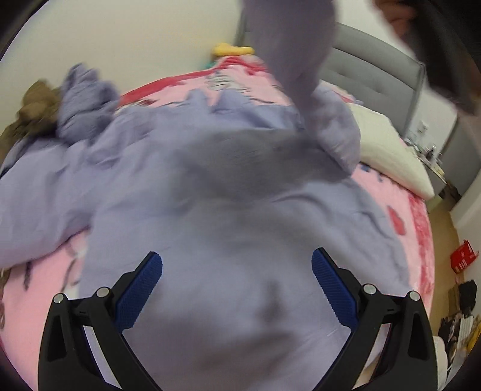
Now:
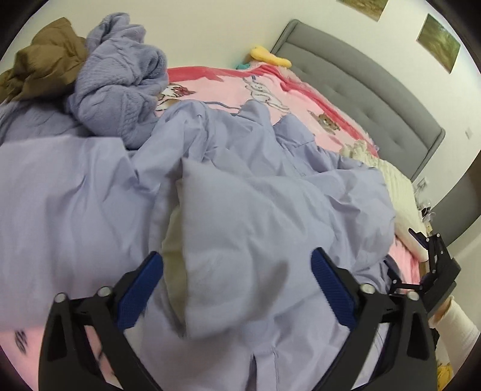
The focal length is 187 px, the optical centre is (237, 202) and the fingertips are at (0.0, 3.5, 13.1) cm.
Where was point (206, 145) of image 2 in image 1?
[141, 131]
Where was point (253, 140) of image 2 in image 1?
[184, 117]
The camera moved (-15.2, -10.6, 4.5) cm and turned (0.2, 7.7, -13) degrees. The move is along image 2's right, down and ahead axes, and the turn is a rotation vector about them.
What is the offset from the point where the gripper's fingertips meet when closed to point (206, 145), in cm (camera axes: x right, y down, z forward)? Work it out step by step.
Match in image 1: (141, 131)
Lens distortion: too large to triangulate
Depth by eye ≈ 23.3 cm
Right of the camera ≈ -4.1 cm
Down from the camera ≈ -7.4 cm
From the fingertips = (right, down, depth) - fingertips = (-4.1, -7.4, 23.3) - (0.0, 3.5, 13.1) = (-4.1, -10.9, 10.2) cm
If I closed now, would that point be between the fingertips? no
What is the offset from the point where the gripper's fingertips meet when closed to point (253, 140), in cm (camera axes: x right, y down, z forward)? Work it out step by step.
Match in image 1: (184, 117)
Lens distortion: too large to triangulate
Depth by eye ≈ 31.1 cm
Right of the camera ≈ 2.8 cm
Down from the camera ≈ -10.8 cm
From the fingertips = (right, down, depth) - fingertips = (2.8, -10.8, 31.1) - (0.0, 3.5, 13.1) = (2.8, -14.3, 18.0) cm
If I closed now, would that point be between the fingertips? no
